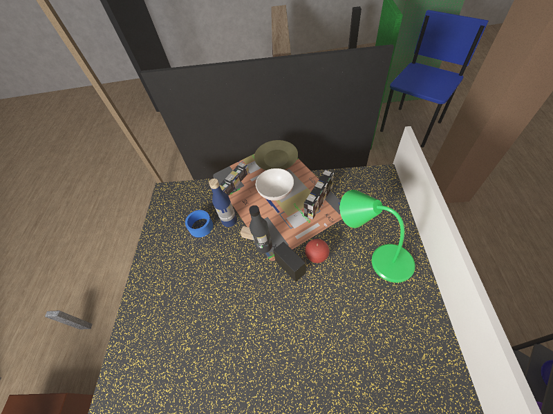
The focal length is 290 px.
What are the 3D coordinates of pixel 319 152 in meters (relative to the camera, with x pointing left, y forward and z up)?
(-0.245, 1.631, 0.311)

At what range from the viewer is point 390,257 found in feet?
3.120

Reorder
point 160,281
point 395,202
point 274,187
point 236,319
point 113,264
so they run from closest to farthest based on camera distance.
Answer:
point 236,319
point 160,281
point 395,202
point 274,187
point 113,264

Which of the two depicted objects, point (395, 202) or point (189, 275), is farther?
point (395, 202)

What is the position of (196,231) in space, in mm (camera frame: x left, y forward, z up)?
(292, 1052, -90)

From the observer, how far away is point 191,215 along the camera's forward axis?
3.600ft

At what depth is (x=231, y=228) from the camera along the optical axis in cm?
109.7

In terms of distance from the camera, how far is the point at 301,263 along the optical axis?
0.896 m

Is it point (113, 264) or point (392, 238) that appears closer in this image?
point (392, 238)

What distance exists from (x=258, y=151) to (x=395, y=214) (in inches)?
28.27

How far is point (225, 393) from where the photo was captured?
787 millimetres

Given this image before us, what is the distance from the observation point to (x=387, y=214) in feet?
3.511

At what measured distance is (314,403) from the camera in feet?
2.477

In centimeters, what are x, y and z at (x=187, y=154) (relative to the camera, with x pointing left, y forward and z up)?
(50.1, 162.2, 29.8)

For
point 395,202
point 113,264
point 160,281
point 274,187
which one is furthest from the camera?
point 113,264

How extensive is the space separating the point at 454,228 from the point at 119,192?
254.1 cm

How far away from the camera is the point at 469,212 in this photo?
208.0 centimetres

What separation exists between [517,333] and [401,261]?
49.84 inches

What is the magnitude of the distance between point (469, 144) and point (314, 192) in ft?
4.092

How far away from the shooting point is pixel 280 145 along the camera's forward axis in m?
1.320

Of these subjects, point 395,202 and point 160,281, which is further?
point 395,202

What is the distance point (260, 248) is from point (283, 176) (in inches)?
13.44

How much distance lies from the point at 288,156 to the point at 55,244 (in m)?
2.096
